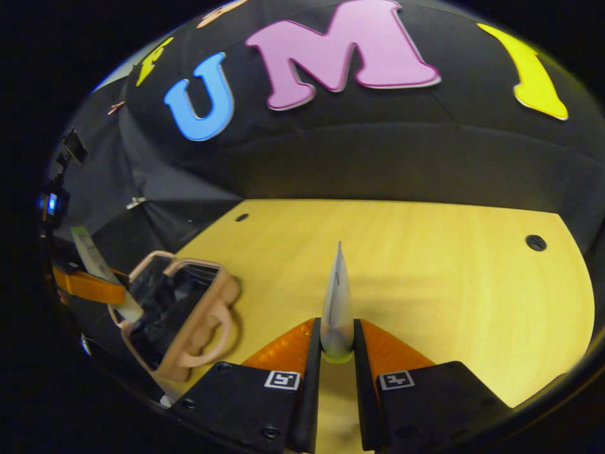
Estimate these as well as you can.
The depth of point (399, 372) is 2.1 inches.
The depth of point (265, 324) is 11.9 inches.
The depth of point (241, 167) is 26.3 inches.
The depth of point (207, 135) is 22.7 inches.
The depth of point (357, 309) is 11.2 inches.
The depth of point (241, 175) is 27.7 inches.
